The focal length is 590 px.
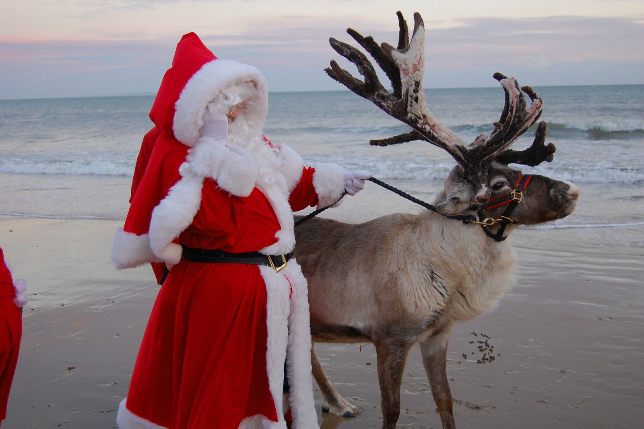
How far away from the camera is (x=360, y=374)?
4766mm

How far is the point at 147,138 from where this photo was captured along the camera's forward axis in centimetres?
313

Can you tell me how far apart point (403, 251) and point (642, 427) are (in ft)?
6.54

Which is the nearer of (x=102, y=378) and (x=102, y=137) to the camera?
(x=102, y=378)

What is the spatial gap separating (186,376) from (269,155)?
1.19 metres

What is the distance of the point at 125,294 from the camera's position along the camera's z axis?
647 centimetres

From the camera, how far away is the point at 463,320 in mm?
3617

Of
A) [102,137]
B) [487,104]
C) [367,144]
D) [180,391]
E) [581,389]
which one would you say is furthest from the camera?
[487,104]

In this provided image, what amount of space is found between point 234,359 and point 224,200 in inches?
30.2

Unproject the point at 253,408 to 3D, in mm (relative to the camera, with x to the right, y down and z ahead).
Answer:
(-343, 971, 2938)

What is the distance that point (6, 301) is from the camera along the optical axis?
2.75 metres

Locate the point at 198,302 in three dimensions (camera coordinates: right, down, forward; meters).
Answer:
(-0.59, 0.42, 2.81)

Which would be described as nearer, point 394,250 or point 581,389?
point 394,250

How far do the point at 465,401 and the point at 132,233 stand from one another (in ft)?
9.09

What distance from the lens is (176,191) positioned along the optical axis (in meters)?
2.64

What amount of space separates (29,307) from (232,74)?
177 inches

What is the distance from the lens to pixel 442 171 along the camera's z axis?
47.2ft

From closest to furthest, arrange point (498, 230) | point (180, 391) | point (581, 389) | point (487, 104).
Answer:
1. point (180, 391)
2. point (498, 230)
3. point (581, 389)
4. point (487, 104)

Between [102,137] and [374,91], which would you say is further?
[102,137]

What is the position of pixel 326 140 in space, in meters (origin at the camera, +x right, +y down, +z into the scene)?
(0.21, -3.31, 26.41)

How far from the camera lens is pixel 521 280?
22.0 feet

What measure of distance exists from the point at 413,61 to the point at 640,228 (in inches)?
256

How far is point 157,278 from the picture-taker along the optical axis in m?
3.31
